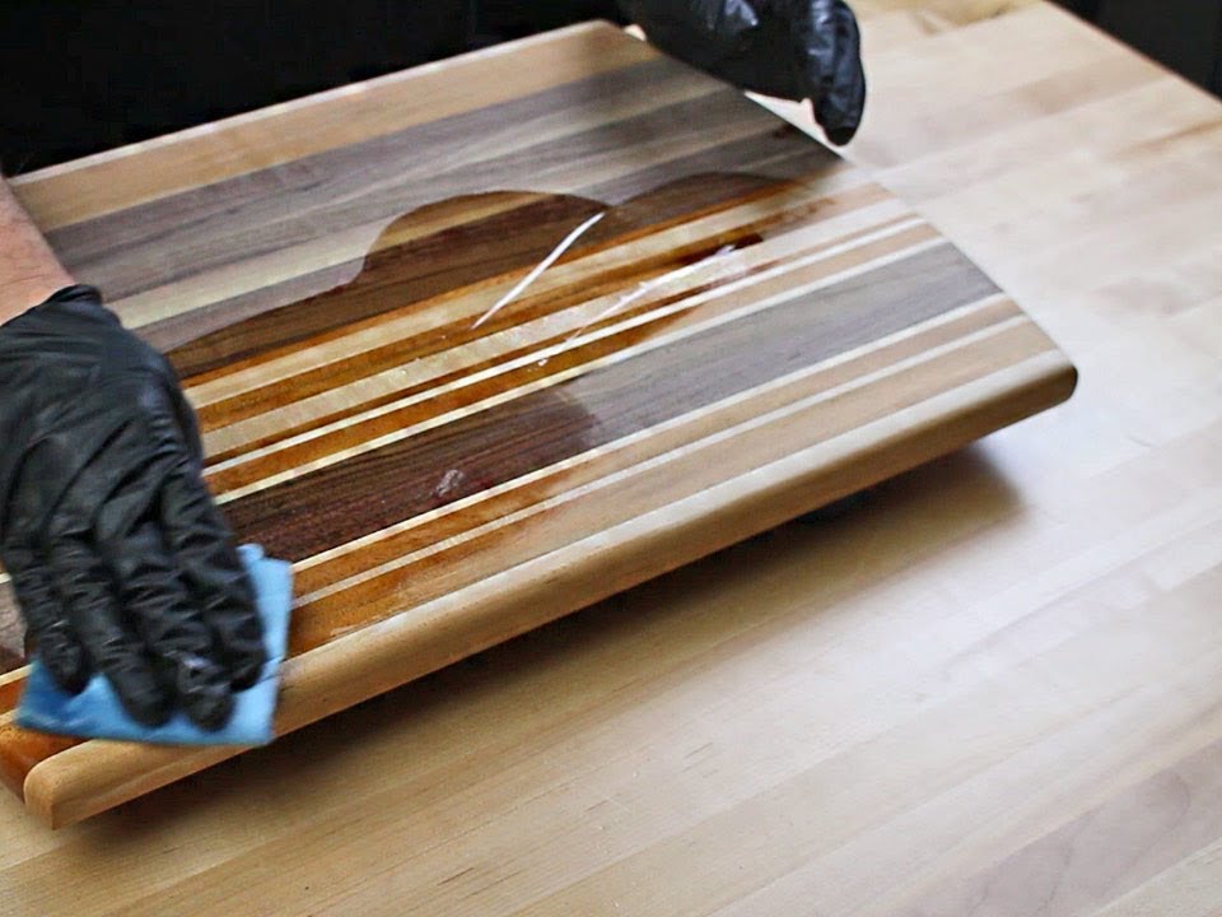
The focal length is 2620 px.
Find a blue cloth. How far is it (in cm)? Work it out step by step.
Location: (180, 729)
Edge pixels: (29, 729), (287, 639)
Span in pixels = sqrt((287 - 29)^2 + (729 - 639)^2) = 273 px
True span ≈ 10.5 cm
Depth = focal length * true span / span in pixels = 2620 * 10.5 / 273 = 100.8 cm
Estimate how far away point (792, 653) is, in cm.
112.3
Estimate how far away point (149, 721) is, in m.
1.002
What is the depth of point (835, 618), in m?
1.141
